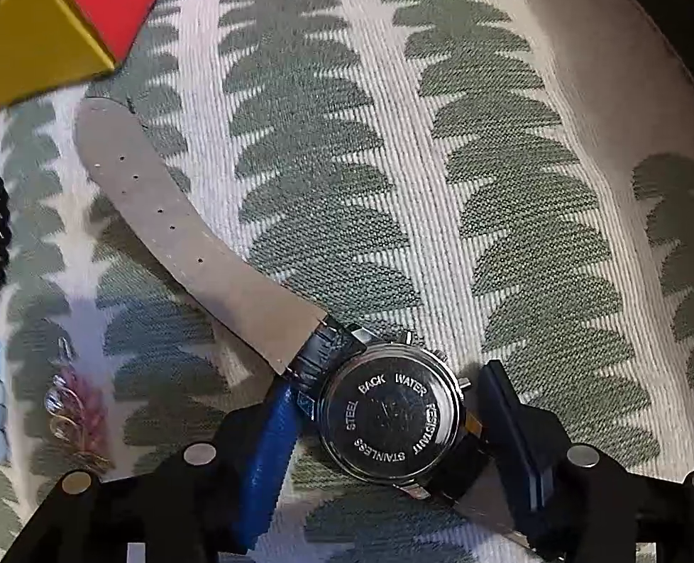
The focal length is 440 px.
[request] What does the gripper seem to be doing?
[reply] It seems to be picking up or placing a wristwatch.
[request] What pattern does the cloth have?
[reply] columns of green scalloped, leaf-like shapes
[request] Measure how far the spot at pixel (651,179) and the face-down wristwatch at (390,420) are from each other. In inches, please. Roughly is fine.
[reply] 5
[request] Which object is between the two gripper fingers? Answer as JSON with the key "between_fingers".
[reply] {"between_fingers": "wristwatch"}
